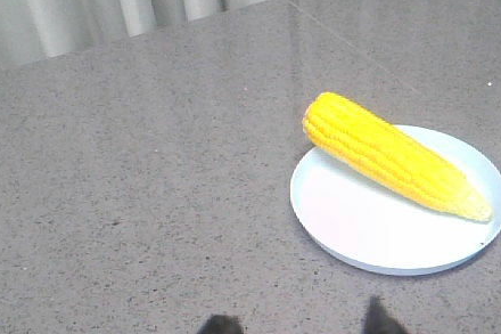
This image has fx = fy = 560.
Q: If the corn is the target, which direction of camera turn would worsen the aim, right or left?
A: Left
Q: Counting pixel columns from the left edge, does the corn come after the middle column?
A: Yes
